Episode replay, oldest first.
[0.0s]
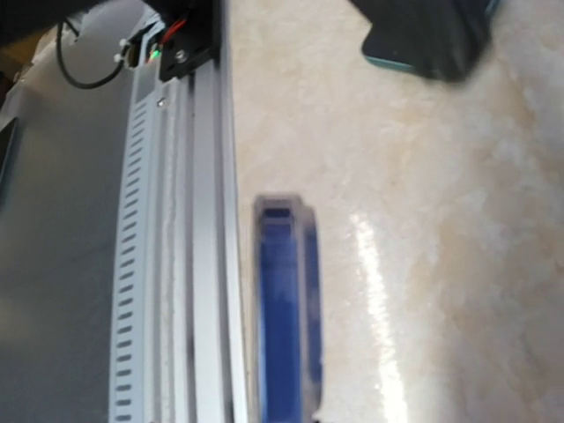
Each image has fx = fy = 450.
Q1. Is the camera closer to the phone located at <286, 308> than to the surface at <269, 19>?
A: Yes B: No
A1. A

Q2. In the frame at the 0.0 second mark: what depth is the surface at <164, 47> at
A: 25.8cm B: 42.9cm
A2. B

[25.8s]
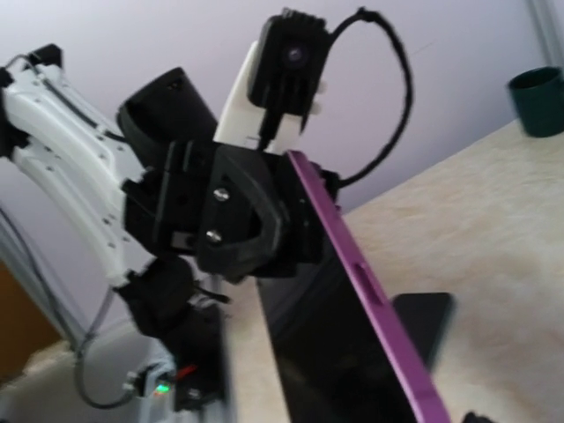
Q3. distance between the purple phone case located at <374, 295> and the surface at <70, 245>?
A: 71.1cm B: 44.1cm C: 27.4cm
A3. A

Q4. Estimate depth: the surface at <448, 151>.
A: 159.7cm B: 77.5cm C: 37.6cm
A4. B

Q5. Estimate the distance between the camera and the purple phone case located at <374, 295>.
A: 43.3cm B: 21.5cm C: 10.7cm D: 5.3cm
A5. C

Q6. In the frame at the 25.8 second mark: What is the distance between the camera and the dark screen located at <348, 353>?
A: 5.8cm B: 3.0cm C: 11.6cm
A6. C

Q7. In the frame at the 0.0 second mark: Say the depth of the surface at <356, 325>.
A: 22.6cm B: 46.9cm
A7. A

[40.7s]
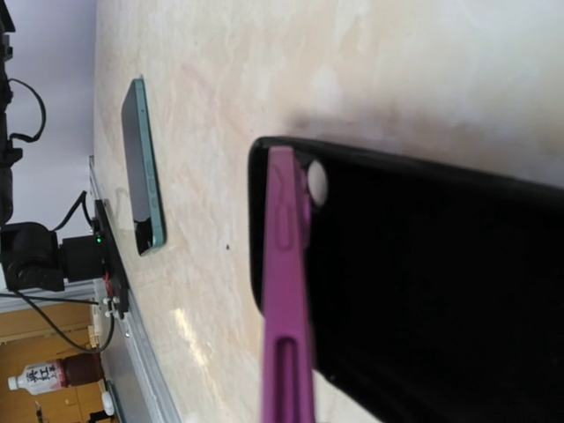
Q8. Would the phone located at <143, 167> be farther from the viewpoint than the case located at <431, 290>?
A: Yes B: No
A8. A

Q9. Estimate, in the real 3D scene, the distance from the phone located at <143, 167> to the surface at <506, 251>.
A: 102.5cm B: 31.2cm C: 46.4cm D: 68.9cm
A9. B

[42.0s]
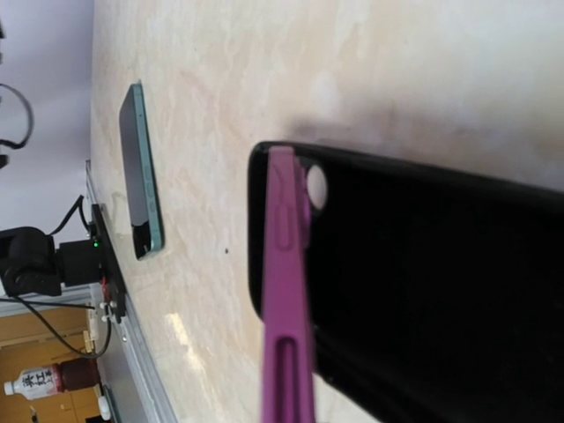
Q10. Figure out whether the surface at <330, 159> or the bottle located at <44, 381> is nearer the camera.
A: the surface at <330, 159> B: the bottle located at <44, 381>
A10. A

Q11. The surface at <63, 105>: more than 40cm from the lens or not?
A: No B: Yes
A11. B

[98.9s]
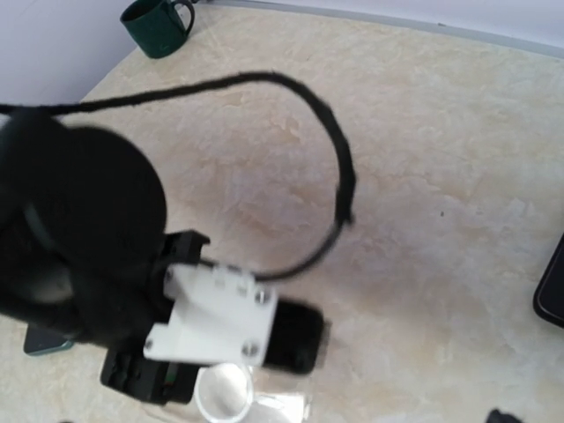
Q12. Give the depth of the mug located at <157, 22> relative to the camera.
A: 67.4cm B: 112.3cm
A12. A

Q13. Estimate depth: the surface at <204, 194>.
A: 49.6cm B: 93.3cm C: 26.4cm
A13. A

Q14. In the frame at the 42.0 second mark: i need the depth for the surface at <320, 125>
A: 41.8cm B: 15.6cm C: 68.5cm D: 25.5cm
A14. B

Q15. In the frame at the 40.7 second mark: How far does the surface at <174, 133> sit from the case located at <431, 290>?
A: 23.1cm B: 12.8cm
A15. A

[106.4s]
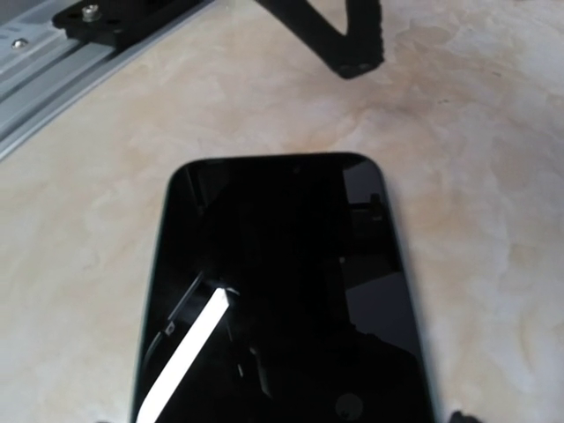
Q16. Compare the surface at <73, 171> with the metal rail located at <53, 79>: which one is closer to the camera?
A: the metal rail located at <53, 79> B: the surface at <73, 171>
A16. B

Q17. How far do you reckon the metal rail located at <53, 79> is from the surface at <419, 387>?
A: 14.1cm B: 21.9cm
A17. B

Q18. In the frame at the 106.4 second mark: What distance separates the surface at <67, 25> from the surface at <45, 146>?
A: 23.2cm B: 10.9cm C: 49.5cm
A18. B

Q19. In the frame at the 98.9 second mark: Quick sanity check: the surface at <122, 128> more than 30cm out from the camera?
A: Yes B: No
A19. A

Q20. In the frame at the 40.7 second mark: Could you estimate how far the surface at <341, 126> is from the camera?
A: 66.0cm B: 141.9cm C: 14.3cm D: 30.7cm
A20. C

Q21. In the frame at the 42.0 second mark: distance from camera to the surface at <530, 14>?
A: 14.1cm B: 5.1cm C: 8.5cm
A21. C

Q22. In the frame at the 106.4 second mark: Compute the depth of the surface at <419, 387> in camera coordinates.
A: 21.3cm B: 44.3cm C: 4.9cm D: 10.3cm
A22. D

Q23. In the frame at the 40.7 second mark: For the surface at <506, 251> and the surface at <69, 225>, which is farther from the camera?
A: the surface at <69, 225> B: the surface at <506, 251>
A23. A

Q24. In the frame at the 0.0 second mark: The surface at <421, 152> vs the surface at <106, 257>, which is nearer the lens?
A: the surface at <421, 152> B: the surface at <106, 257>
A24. A

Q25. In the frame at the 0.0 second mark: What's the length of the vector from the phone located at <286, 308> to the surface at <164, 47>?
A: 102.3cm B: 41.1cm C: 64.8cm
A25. B

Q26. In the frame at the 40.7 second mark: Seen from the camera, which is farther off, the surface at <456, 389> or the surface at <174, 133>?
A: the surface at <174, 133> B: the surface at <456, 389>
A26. A

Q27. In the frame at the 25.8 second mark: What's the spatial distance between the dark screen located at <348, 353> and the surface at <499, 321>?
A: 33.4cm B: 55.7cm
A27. A

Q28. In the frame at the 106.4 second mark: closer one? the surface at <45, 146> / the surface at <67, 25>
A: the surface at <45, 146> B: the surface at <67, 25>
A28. A

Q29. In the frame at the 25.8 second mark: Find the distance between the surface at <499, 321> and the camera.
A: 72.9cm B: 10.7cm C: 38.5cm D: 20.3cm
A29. C

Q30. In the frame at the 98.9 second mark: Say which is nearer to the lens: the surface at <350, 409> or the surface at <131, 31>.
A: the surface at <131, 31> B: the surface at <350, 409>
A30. B

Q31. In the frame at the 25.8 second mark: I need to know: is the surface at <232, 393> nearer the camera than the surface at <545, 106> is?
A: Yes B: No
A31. A

